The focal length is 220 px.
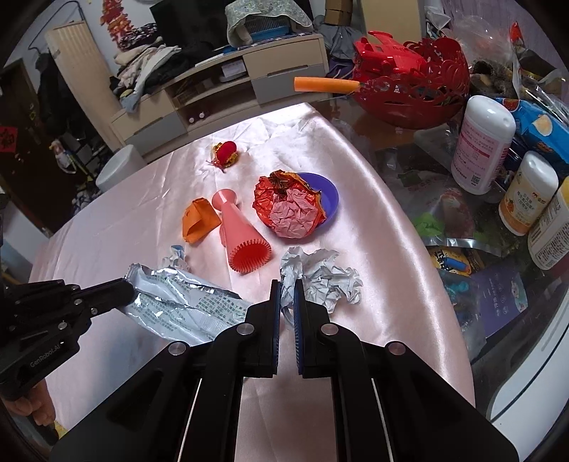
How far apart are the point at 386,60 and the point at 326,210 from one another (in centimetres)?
25.8

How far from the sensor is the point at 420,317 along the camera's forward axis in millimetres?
118

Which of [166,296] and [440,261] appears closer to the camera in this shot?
[166,296]

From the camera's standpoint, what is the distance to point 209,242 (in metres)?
0.22

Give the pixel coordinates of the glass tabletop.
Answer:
(409, 167)

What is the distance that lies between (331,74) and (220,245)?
1357 millimetres

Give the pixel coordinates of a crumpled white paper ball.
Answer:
[320,277]

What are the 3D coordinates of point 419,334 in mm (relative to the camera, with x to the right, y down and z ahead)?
(90, 67, 114)

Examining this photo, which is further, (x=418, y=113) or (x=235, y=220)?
(x=418, y=113)

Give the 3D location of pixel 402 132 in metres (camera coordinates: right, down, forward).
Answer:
(0.175, -0.150, 0.265)

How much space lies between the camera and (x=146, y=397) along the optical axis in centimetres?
4.3

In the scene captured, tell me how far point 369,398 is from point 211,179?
0.30 meters

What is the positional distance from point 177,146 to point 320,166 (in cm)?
143.5

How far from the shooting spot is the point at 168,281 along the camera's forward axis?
0.483 ft

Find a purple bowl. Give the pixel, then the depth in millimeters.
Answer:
(327, 199), 204 millimeters

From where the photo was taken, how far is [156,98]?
0.99 meters

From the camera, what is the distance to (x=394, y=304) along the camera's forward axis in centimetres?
13.5

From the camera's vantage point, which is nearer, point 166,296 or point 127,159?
point 166,296

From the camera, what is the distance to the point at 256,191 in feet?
0.64

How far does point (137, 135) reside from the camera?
113.3cm
